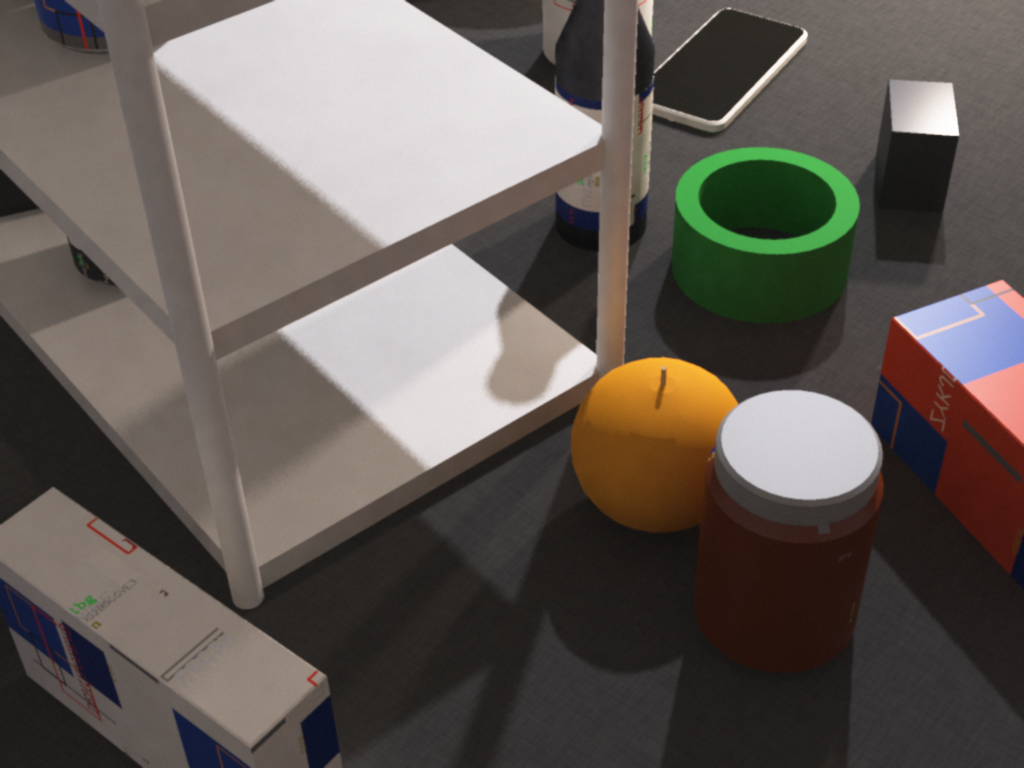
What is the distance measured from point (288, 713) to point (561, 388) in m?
0.280

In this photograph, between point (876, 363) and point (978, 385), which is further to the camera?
point (876, 363)

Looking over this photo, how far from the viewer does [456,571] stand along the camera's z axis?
71.0cm

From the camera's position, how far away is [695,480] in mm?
678

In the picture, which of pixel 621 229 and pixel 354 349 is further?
pixel 354 349

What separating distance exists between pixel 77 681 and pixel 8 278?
1.022 feet

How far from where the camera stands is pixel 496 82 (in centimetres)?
73.1

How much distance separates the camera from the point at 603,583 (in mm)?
703

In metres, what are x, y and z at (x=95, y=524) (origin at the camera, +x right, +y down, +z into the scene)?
(-0.169, 0.057, 0.615)

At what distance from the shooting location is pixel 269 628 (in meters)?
0.687

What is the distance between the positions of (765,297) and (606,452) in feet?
0.615

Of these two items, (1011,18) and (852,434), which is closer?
(852,434)

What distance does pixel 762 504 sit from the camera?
0.596 meters

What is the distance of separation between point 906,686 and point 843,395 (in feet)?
0.606

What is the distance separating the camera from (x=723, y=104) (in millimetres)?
987

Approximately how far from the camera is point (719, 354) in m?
0.819

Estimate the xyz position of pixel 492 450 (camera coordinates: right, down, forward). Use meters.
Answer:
(-0.010, 0.034, 0.764)
